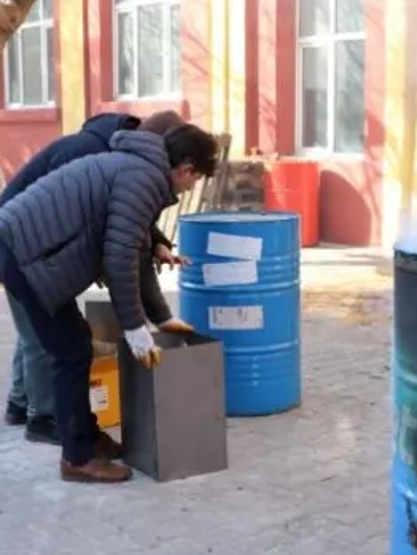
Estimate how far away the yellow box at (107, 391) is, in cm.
545.7
